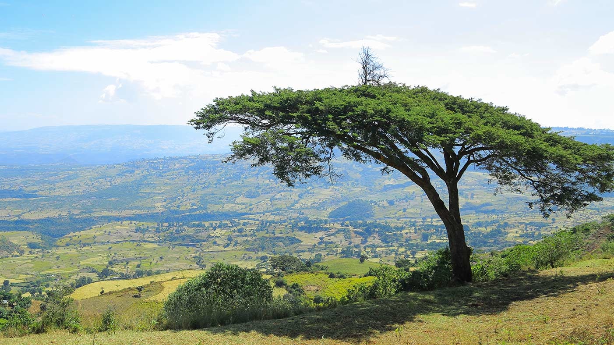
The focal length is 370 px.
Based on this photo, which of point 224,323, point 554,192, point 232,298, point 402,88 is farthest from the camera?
point 402,88

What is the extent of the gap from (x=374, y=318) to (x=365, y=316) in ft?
0.81

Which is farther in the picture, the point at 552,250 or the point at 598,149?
the point at 552,250

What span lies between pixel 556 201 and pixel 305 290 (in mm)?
31189

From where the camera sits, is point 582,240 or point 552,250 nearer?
point 552,250

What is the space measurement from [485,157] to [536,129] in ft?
6.04

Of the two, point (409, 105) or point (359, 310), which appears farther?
point (409, 105)

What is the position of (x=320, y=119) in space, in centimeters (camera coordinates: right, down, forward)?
(43, -172, 1205)

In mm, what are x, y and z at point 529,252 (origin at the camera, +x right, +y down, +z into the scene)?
(8771, 3145, 14766)

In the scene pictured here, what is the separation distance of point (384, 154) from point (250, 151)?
4.64 m

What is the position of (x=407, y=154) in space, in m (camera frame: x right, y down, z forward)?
(3.77, -0.65, 13.96)

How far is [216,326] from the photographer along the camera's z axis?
344 inches

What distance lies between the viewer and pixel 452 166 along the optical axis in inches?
554

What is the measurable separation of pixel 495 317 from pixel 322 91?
918cm

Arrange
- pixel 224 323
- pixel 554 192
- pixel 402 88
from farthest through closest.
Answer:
pixel 402 88 → pixel 554 192 → pixel 224 323

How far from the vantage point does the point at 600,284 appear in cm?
1001

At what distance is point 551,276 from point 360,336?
26.7 ft

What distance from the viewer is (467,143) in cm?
1196

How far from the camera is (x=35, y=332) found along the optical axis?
8.23m

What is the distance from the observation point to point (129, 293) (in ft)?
188

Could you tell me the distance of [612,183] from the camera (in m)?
12.2

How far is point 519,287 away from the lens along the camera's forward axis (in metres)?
11.5

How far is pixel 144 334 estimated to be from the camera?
7805 mm
